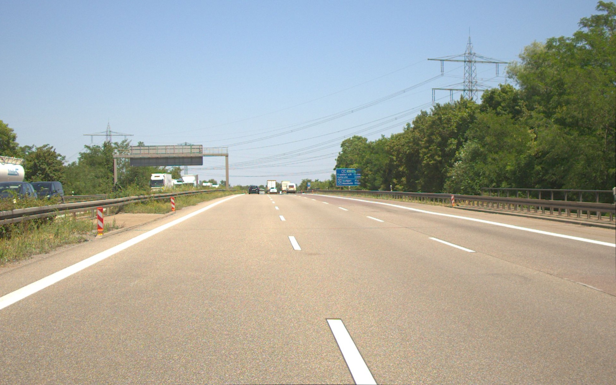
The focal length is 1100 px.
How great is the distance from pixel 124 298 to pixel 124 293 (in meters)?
0.51

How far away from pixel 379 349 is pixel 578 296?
5458 mm

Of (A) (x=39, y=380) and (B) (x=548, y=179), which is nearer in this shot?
(A) (x=39, y=380)

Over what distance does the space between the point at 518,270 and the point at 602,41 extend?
4745 centimetres

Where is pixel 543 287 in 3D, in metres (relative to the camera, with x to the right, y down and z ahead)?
(3.40, 1.41, 15.76)

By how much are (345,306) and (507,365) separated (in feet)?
13.9

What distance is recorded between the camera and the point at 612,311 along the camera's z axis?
12.9m

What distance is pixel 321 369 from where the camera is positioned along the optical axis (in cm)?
871

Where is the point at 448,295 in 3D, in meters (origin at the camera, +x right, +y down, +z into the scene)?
(1.90, 1.40, 14.62)

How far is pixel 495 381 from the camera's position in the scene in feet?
27.5

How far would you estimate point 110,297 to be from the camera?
45.8 ft

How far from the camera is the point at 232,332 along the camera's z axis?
426 inches

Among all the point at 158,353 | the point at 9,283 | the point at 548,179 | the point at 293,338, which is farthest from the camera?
the point at 548,179

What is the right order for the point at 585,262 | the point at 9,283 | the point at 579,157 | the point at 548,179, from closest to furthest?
the point at 9,283 < the point at 585,262 < the point at 579,157 < the point at 548,179

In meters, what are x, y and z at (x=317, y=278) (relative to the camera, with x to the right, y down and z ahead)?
(0.18, 1.36, 16.75)

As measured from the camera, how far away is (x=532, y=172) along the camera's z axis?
68036 mm

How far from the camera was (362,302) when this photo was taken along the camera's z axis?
13666 mm

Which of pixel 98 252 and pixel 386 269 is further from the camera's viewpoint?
pixel 98 252

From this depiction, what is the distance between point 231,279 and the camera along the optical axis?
652 inches

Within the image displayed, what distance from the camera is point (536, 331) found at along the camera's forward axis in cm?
1113

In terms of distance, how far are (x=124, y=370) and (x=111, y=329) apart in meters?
2.43

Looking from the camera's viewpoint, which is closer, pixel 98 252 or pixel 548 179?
pixel 98 252

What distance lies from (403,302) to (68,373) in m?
6.05
